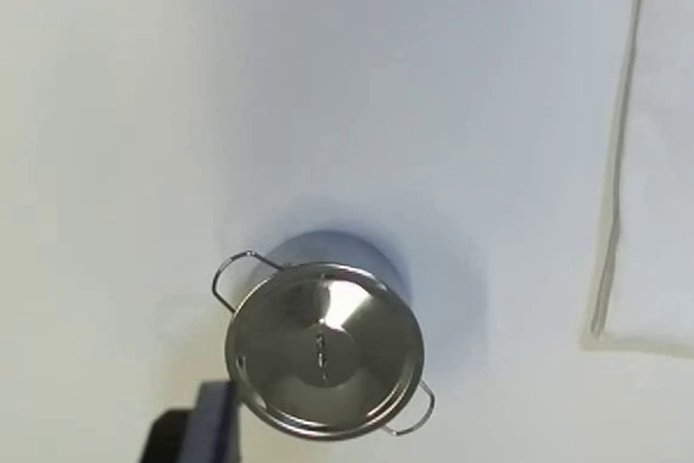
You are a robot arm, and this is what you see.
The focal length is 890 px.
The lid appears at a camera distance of 445 millimetres.
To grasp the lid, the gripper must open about 97 millimetres.
